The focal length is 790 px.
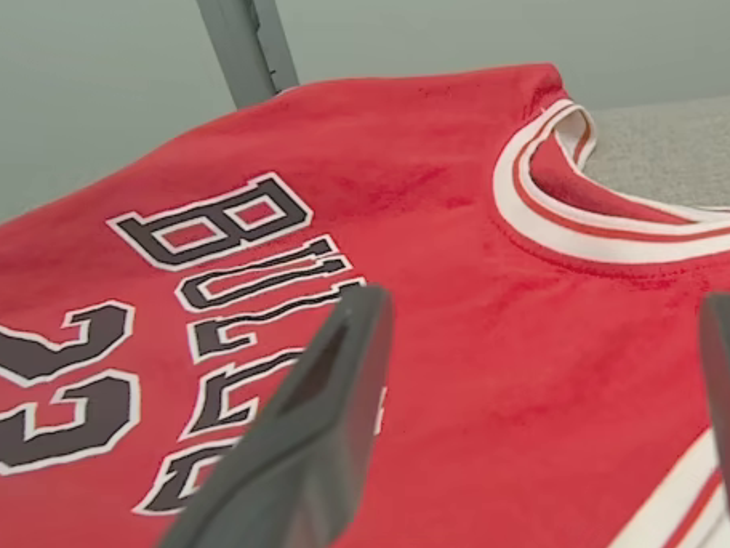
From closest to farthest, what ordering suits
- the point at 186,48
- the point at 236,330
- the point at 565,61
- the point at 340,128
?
the point at 236,330 → the point at 340,128 → the point at 565,61 → the point at 186,48

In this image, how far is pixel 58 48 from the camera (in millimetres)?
767

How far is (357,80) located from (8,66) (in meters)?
0.532

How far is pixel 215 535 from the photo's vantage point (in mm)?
74

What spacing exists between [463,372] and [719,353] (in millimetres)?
147

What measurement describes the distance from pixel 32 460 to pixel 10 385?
43 millimetres

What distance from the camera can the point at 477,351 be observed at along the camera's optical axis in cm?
24.3

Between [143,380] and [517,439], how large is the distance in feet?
0.415

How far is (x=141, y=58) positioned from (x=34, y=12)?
0.092 m

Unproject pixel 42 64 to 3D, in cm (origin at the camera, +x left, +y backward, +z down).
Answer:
(28.0, -78.0, -18.7)

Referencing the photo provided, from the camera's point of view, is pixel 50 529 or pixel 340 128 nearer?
pixel 50 529

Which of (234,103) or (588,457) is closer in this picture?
(588,457)

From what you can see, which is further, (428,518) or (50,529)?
(50,529)

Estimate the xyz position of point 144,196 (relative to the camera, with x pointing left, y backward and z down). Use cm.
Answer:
(8.3, -33.5, -3.0)

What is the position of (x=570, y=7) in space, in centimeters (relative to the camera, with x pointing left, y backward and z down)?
(-17.3, -65.0, -22.9)

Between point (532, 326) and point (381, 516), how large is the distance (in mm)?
80

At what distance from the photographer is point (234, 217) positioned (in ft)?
1.083

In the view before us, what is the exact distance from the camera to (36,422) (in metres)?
0.267

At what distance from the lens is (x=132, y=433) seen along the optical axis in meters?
0.252

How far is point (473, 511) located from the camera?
193 millimetres

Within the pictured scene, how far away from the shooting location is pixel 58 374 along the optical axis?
0.287 m

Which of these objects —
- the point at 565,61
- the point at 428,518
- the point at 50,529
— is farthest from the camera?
the point at 565,61

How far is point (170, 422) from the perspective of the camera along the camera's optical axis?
0.830 ft
